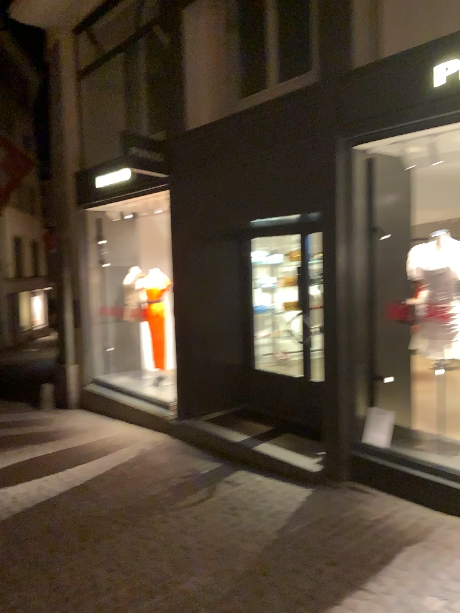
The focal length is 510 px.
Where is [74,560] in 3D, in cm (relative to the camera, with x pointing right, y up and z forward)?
(-102, -171, 336)

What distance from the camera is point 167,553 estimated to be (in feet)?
11.0

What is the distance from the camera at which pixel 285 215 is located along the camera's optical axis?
4809 millimetres

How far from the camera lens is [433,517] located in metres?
3.51

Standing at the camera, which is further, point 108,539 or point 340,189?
point 340,189

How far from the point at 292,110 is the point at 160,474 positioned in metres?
3.51

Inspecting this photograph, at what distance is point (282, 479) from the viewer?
439cm

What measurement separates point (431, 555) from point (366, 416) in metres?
1.37

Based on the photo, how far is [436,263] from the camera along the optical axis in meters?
3.92

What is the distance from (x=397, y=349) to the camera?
440 centimetres

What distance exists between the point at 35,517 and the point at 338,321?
2.87 m

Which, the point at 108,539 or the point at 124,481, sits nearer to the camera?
the point at 108,539

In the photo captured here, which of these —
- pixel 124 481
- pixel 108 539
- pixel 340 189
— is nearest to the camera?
pixel 108 539

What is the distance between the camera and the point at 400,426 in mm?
4262

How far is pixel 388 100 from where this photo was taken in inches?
150

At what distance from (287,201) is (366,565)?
9.93 ft

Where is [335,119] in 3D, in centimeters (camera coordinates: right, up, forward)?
(87, 148, 420)

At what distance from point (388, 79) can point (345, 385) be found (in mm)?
2391

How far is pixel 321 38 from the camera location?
13.7 feet

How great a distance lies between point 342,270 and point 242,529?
6.90 feet

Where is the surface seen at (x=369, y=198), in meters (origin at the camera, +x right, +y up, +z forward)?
(1.16, 0.83, 4.22)

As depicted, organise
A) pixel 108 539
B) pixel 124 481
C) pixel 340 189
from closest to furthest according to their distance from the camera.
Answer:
1. pixel 108 539
2. pixel 340 189
3. pixel 124 481
